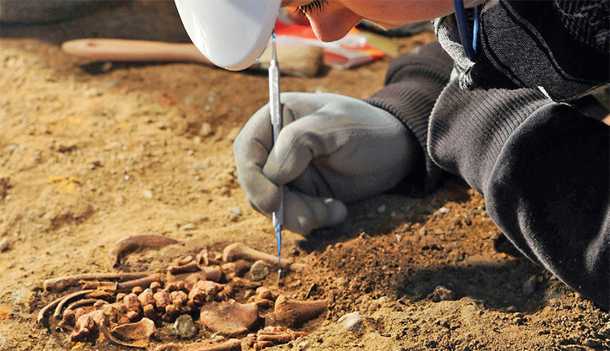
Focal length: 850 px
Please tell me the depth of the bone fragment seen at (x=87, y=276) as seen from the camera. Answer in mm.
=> 493 mm.
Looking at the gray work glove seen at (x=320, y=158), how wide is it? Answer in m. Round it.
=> The gray work glove seen at (x=320, y=158): about 0.08 m.
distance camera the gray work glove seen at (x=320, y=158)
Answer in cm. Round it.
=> I'd say 54 cm.
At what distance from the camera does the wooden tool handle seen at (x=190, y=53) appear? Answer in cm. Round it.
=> Roughly 81 cm.
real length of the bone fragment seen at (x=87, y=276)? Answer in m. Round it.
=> around 0.06 m
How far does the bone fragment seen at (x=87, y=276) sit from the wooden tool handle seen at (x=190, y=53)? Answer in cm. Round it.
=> The distance is about 36 cm.
